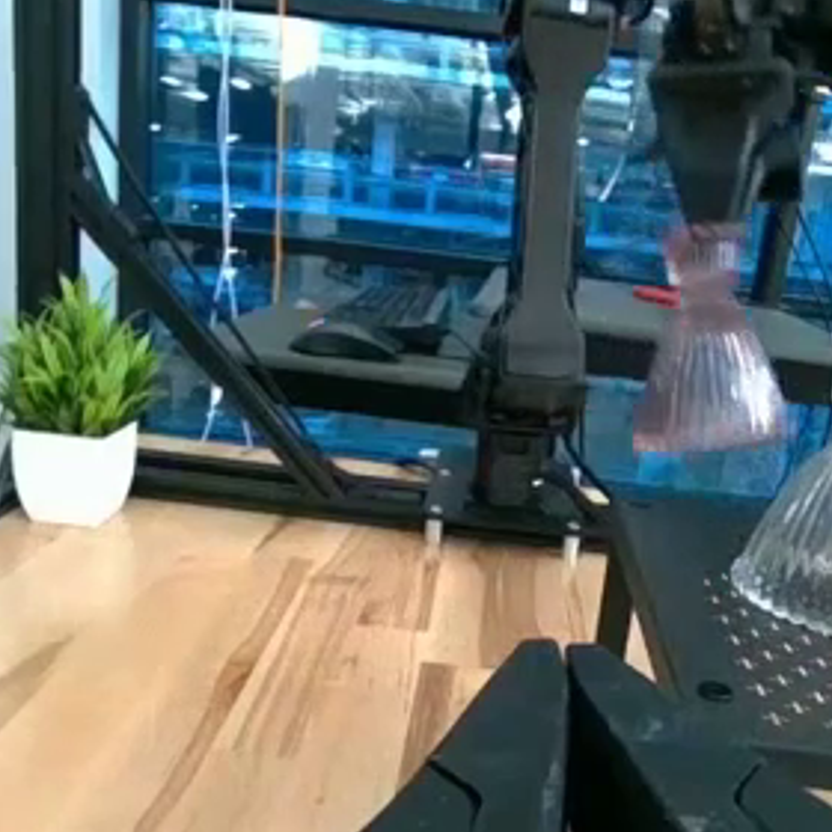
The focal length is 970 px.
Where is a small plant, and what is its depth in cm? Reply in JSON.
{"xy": [81, 361], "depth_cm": 66.3}
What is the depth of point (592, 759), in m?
0.09
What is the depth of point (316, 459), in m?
0.76
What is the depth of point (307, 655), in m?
0.54
